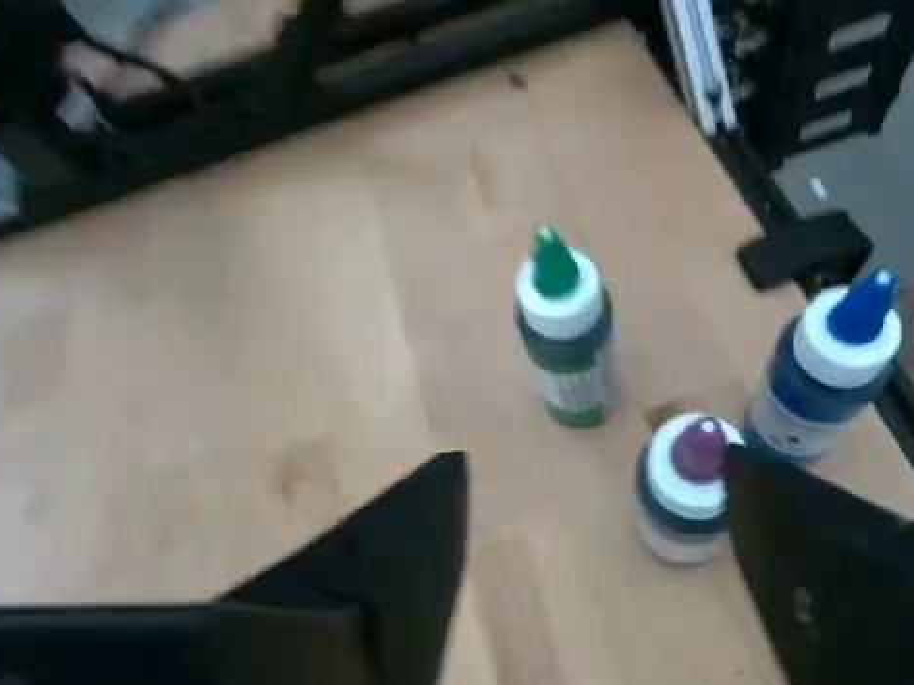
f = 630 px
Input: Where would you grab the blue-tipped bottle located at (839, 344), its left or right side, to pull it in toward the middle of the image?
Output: Left
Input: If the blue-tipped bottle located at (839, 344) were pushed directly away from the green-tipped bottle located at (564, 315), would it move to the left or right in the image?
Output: Right
